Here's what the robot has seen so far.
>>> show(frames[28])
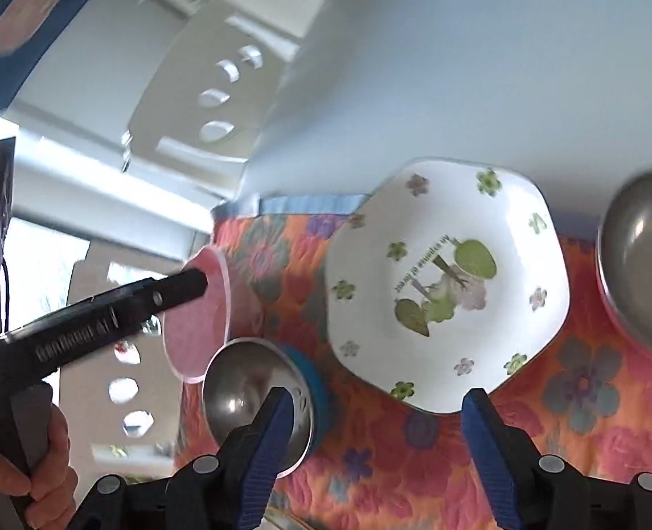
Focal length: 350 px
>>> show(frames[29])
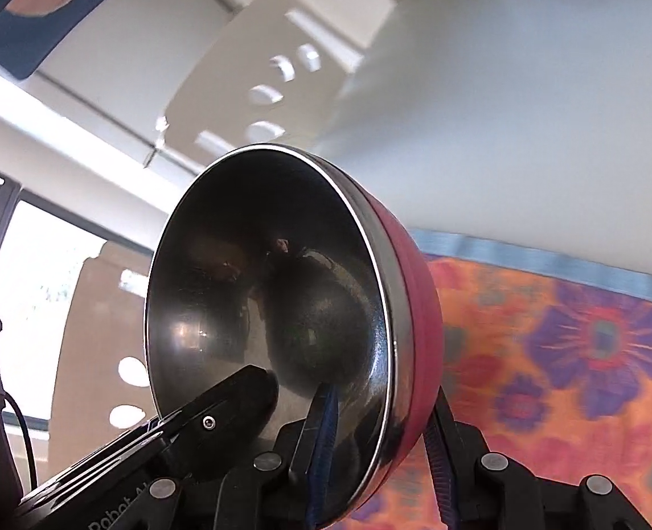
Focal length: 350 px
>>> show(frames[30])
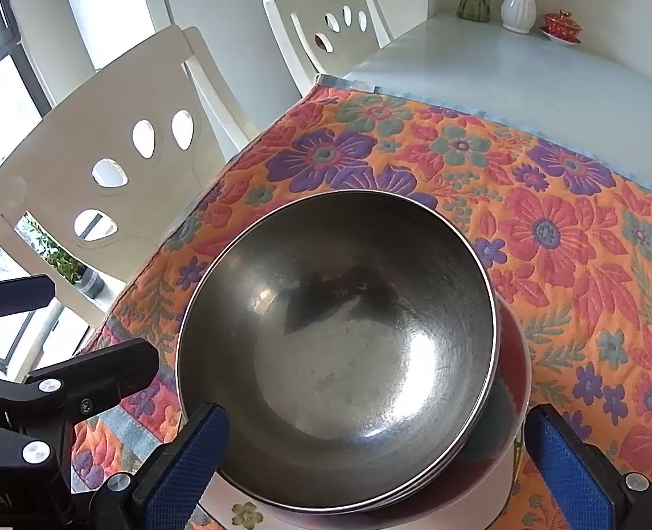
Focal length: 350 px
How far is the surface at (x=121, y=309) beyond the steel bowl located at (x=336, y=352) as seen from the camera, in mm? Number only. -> 140
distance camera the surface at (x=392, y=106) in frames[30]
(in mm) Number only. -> 415
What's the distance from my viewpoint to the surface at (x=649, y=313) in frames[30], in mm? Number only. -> 208
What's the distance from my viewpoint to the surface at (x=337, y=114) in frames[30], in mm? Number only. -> 410
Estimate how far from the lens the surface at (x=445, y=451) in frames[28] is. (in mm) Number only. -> 245
